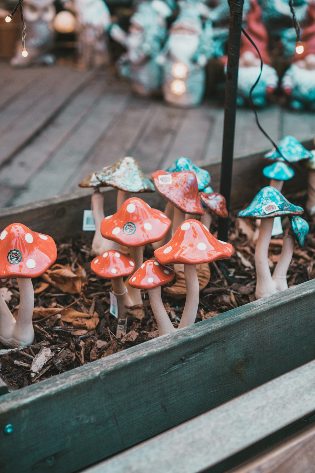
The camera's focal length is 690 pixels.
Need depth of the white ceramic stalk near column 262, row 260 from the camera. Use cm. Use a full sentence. From the viewpoint of this photo, the white ceramic stalk near column 262, row 260 is 143.3 cm away.
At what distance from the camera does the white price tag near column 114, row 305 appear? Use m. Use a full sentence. In this image, the depth of the white price tag near column 114, row 305 is roughly 1.392 m.
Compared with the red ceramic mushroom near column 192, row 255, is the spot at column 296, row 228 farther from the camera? yep
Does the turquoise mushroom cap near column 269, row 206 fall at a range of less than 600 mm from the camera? nope
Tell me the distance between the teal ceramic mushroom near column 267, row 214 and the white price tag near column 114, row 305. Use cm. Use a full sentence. As the crow flies, the teal ceramic mushroom near column 267, row 214 to the white price tag near column 114, row 305 is 35.5 cm.
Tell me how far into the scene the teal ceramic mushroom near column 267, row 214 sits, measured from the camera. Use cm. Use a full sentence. The distance between the lens and the teal ceramic mushroom near column 267, row 214 is 131.9 cm.
